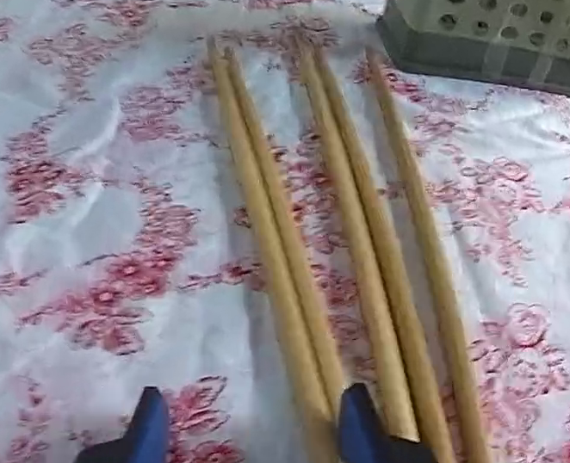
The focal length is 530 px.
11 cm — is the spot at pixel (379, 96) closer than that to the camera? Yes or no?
No
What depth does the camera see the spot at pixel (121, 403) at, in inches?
I'd estimate 4.9 in.
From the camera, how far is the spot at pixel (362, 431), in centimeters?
I'd say 9.8 cm.
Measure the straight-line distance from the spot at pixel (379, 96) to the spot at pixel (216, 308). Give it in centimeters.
It comes to 13.3 cm.
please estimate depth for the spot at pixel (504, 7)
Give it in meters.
Close to 0.226 m.
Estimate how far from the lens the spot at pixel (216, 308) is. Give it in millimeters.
The depth is 148 mm.
